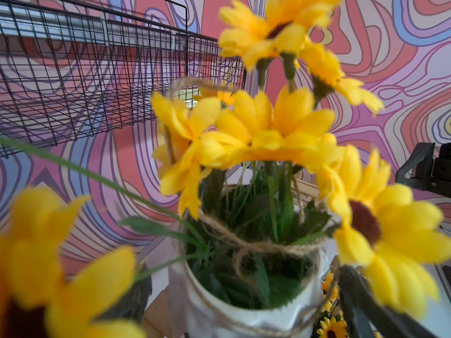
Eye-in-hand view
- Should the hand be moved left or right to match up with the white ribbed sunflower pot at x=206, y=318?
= left
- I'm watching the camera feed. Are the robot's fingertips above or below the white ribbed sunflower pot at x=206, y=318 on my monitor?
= above
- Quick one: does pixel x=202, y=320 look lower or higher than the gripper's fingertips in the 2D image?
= lower
